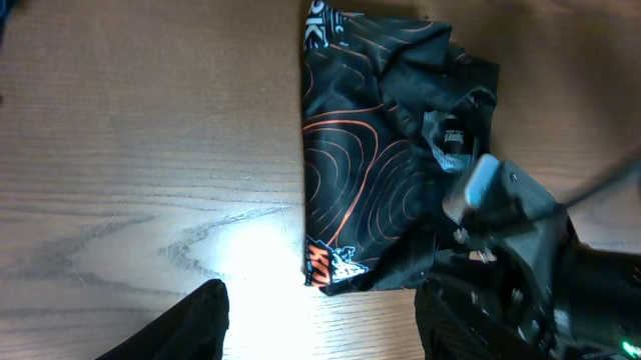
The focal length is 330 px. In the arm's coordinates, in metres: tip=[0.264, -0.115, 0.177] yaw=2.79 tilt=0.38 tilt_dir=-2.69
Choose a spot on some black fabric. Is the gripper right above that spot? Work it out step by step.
Black fabric: pixel (388, 74)
Going straight down, the gripper lands at: (262, 180)
Gap right in the image ~ 0.098 m
Gap up in the image ~ 0.086 m
Image right, in the arm's axes = (cos(yaw), sin(yaw)) = (cos(2.79), sin(2.79)) = (-0.939, 0.344)
Image up, in the arm's axes = (-sin(yaw), cos(yaw)) = (-0.344, -0.939)
Move = gap right * image right + gap up * image up = 0.098 * (-0.939, 0.344) + 0.086 * (-0.344, -0.939) = (-0.122, -0.047) m
Goal = tip + move = (0.264, -0.115) + (-0.122, -0.047) = (0.142, -0.162) m
Distance to move = sqrt((-0.122)**2 + (-0.047)**2) = 0.131 m
Lined up (within 0.02 m)? 0.131 >= 0.02, so no
